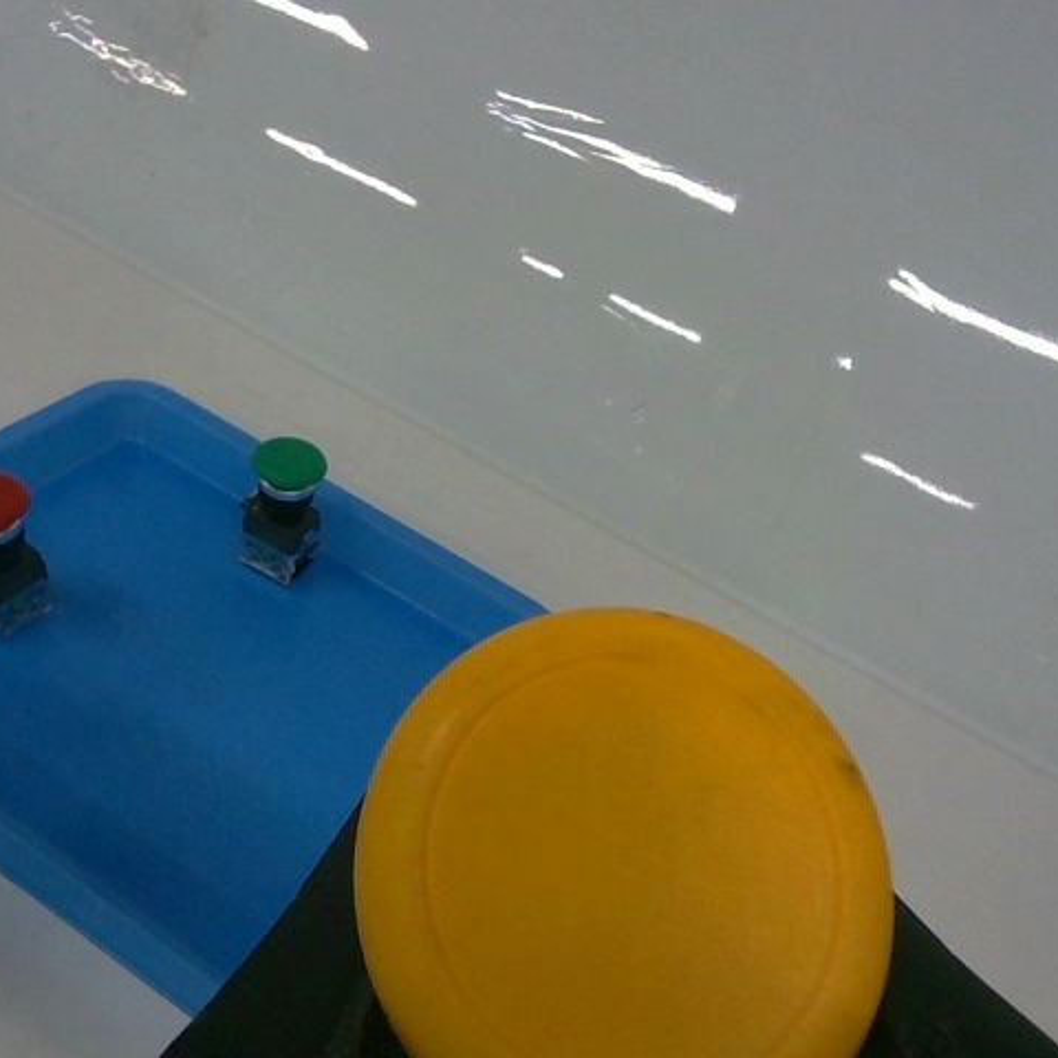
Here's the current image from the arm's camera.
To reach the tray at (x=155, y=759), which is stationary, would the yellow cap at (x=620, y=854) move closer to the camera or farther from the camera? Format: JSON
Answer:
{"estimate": "farther"}
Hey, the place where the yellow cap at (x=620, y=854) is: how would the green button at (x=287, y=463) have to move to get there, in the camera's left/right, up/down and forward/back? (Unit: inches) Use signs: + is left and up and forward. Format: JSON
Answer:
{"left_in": -4.3, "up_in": -2.6, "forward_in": -14.8}
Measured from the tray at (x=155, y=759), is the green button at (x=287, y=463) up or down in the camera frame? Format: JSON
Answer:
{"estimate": "up"}
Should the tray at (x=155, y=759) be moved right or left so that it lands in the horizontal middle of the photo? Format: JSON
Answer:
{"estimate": "right"}
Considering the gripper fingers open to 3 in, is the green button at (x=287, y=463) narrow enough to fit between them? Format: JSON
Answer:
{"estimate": true}
